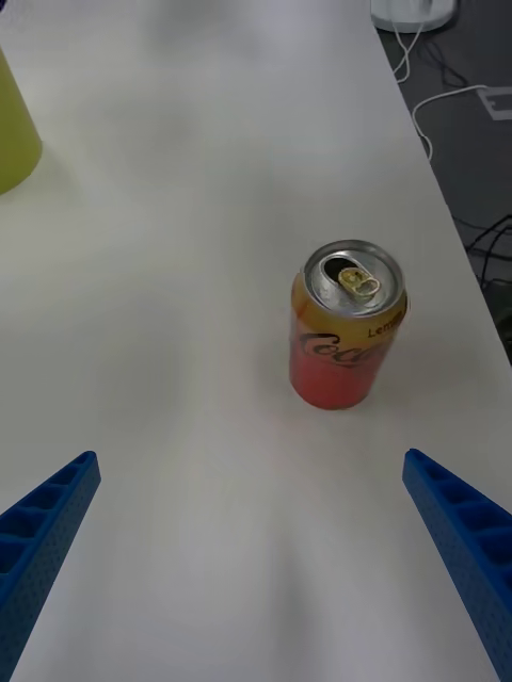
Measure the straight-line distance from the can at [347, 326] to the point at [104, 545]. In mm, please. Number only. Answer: 215
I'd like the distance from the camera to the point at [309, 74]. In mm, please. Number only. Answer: 558
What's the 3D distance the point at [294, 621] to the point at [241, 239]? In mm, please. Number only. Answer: 318
